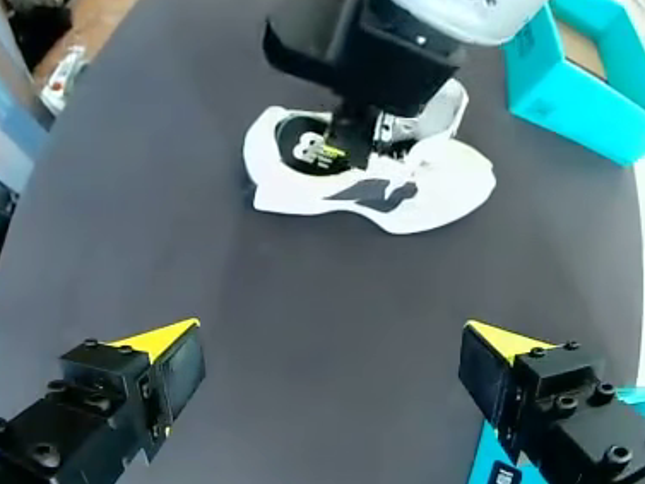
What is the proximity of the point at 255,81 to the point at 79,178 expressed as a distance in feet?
0.88

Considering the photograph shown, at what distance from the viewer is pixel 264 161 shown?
319mm

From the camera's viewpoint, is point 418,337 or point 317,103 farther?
point 317,103

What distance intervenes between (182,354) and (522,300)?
0.44 metres

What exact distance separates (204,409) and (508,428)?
1.123ft

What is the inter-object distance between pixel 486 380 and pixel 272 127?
0.28 meters

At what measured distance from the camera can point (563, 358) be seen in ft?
0.24

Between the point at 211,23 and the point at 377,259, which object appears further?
the point at 211,23

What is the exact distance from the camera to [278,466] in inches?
13.28

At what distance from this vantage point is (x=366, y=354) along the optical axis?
0.38m

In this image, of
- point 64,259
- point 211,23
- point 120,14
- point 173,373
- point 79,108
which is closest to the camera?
point 173,373

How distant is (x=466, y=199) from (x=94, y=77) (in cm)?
52.9

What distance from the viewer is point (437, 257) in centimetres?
41.3

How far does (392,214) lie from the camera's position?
1.266ft

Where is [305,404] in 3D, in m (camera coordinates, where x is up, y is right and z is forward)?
(-0.175, -0.019, 0.358)

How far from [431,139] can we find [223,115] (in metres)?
0.26

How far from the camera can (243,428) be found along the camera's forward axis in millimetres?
343

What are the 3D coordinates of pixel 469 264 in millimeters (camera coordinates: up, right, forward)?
(-31, 179, 416)

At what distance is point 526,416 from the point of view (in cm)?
7.0

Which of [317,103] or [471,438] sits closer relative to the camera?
[471,438]

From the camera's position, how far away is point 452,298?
0.40 m

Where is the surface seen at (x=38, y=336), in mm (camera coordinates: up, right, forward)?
(-127, -341, 325)

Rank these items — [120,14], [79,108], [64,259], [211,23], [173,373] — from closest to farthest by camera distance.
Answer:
[173,373]
[64,259]
[79,108]
[211,23]
[120,14]
